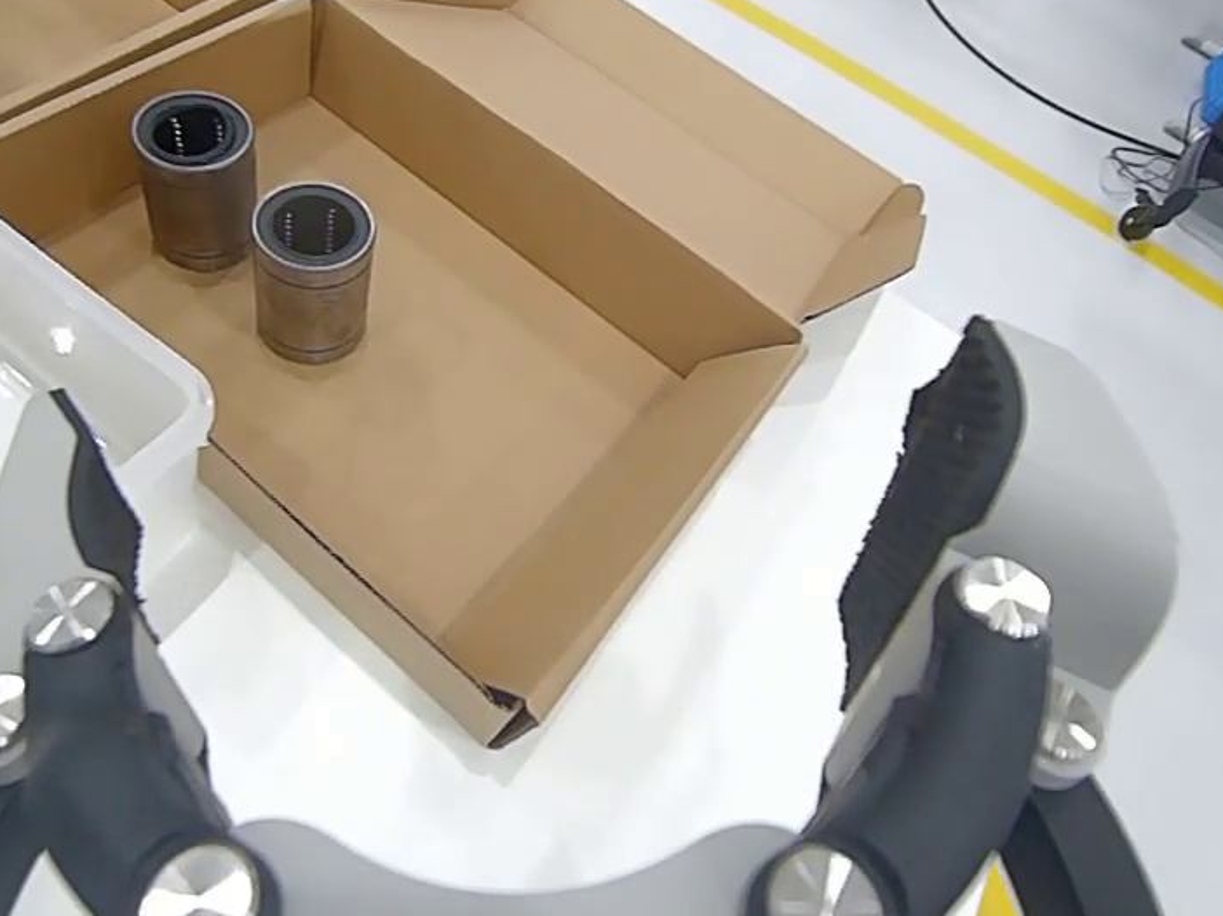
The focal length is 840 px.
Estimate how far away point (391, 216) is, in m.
0.464
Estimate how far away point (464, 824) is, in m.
0.309
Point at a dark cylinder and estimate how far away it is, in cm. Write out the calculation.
Position in the image: (197, 140)
Edge pixels: (190, 91), (202, 270)
Size in pixels = sqrt((202 - 190)^2 + (270 - 91)^2) = 179 px
Physical size: about 8.5 cm
Depth = focal length * physical size / size in pixels = 840 * 8.5 / 179 = 39.9 cm
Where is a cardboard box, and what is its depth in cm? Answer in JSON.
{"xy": [615, 235], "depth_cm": 43.3}
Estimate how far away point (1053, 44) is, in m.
2.220
